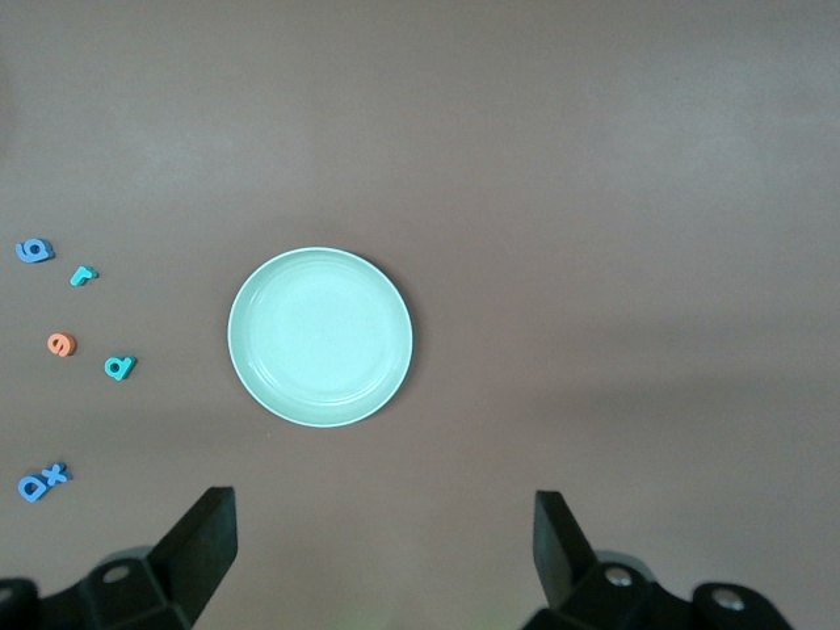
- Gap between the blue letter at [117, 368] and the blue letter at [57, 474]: 13.6 cm
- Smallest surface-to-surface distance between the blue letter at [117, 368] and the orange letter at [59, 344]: 3.7 cm
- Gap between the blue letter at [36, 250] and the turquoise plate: 21.0 cm
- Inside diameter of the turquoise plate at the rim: 18.8 cm
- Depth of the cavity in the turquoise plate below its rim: 2.0 cm
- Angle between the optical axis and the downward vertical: 11 degrees
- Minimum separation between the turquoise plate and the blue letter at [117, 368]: 12.1 cm
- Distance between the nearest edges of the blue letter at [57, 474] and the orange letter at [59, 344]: 13.7 cm
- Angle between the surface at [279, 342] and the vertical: 88 degrees
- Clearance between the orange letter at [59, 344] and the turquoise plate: 19.0 cm
